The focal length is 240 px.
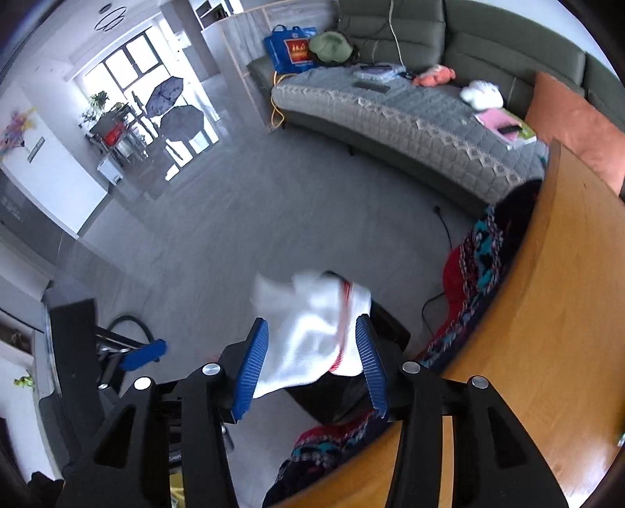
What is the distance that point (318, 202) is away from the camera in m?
1.119

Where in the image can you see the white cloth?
(313, 335)

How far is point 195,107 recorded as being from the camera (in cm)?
263.6

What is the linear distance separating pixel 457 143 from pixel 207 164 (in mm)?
1687

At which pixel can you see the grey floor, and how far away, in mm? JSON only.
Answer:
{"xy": [234, 219], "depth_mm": 1212}

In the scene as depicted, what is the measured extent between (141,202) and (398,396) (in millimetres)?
2365

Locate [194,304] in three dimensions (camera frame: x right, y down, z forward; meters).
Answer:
(-0.558, 0.189, 1.025)

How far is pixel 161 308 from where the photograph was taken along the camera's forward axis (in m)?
1.067

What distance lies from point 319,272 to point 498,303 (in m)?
0.807

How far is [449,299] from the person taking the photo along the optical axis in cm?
63.6

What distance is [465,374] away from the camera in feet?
0.436

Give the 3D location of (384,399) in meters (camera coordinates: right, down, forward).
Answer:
(0.024, 0.045, 0.068)

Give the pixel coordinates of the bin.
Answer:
(340, 394)

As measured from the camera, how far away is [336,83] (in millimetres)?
888

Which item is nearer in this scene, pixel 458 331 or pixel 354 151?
pixel 458 331

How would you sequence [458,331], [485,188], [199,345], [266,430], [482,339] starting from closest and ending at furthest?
[482,339], [458,331], [485,188], [266,430], [199,345]

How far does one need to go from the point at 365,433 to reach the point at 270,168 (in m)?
1.374

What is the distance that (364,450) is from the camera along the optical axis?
0.136 meters

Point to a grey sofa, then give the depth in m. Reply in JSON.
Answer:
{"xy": [409, 113], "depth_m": 0.667}

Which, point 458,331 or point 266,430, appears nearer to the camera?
point 458,331

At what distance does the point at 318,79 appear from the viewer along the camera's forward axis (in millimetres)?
949
